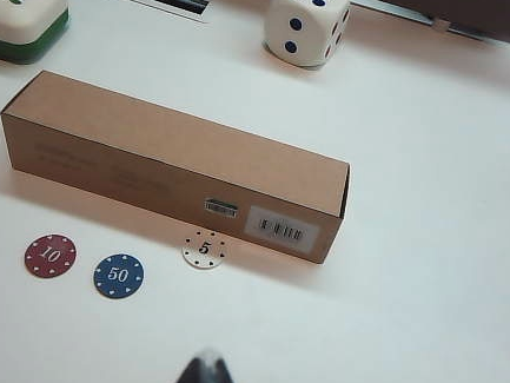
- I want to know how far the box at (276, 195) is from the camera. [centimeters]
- About 43.2 cm.
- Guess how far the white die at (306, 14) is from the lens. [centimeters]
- Roughly 61.4 cm from the viewpoint.
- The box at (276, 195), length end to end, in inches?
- I'd put the box at (276, 195) at 11.4 in.
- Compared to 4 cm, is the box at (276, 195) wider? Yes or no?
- Yes.
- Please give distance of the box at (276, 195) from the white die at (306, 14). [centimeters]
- 26.8 cm or so.
